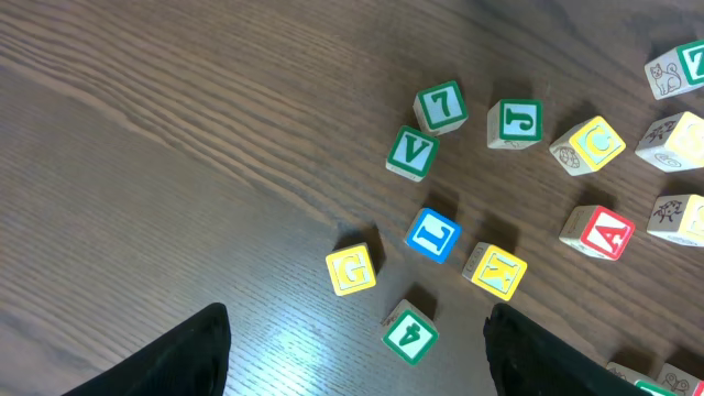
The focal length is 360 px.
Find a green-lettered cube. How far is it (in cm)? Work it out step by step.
Position in the image: (411, 155)
Edge pixels: (403, 175), (421, 134)
Span in the image = sqrt((421 - 403)^2 + (175 - 134)^2) = 45 px
Physical span: about 3.2 cm
Depth = focal length * physical span / span in the image = 360 * 3.2 / 45 = 25.6 cm
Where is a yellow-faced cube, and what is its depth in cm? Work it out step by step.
Position in the image: (350, 267)
Edge pixels: (345, 249), (357, 290)
Span in the image = sqrt((357 - 345)^2 + (290 - 249)^2) = 43 px
Physical span: about 3.0 cm
Depth = focal length * physical span / span in the image = 360 * 3.0 / 43 = 25.1 cm
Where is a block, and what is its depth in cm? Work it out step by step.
Position in the image: (590, 144)
Edge pixels: (572, 128), (603, 166)
Span in the image = sqrt((603 - 572)^2 + (166 - 128)^2) = 49 px
Physical span: about 3.4 cm
Depth = focal length * physical span / span in the image = 360 * 3.4 / 49 = 25.0 cm
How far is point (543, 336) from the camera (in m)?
0.07
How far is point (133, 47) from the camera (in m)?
0.31
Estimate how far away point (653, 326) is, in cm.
26.9
